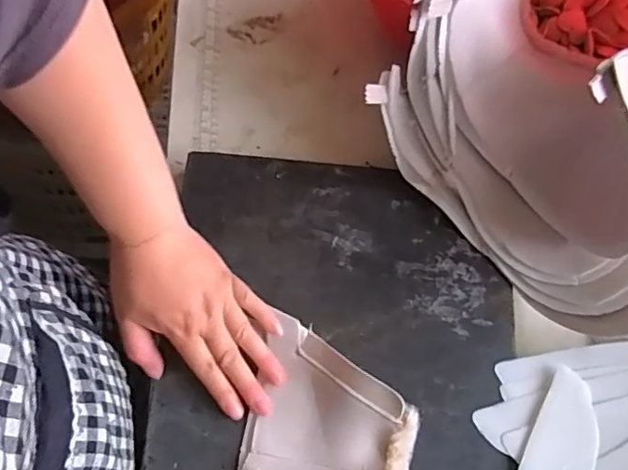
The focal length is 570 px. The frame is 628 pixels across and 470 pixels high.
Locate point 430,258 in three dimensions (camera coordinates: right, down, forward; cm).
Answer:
(10.5, 2.3, 50.5)

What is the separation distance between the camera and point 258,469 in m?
0.419

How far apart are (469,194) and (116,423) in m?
0.349

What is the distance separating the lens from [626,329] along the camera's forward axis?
1.483 ft

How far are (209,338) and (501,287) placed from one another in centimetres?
25.7

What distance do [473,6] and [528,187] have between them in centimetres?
15.7

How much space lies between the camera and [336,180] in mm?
532

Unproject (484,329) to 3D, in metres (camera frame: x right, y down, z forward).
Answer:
(0.147, 0.083, 0.480)

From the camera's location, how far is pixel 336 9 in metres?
0.645

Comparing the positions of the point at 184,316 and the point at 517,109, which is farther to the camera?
the point at 517,109

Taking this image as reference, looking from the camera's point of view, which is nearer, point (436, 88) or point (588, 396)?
point (588, 396)

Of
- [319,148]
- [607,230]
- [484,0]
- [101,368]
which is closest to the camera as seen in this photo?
[101,368]

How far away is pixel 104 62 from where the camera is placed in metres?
0.357

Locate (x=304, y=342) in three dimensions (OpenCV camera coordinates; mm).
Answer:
(-7, 88, 454)

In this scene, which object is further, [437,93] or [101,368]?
[437,93]

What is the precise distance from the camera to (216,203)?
1.701 feet

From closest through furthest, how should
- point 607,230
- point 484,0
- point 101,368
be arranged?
point 101,368
point 607,230
point 484,0

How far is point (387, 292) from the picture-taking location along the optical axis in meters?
0.490

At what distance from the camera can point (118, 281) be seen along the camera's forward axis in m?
0.421

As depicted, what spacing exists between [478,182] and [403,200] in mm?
68

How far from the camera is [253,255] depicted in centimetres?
48.8

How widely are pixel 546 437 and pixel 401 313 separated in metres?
0.154

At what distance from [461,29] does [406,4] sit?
0.096m
